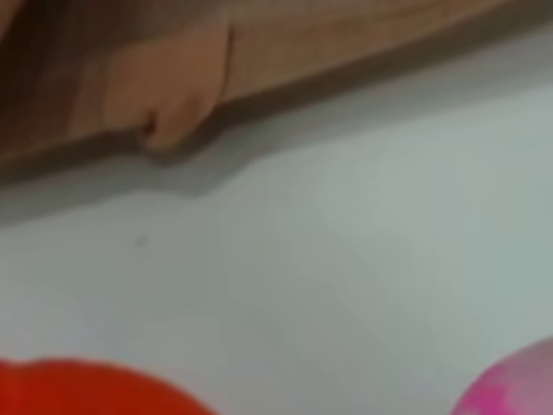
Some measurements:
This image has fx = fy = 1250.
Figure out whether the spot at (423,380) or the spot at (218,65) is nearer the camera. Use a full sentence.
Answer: Checking the spot at (218,65) against the spot at (423,380), the one with less depth is the spot at (423,380).
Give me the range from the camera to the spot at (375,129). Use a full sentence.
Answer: The spot at (375,129) sits 12.8 inches from the camera.
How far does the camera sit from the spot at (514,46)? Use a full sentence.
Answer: Relative to the camera, the spot at (514,46) sits at a depth of 12.8 inches.
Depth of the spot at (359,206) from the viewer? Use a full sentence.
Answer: From where the picture was taken, the spot at (359,206) is about 12.4 inches away.
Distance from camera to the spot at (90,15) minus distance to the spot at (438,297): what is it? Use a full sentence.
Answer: Relative to the camera, the spot at (90,15) is deeper than the spot at (438,297) by 3.2 inches.
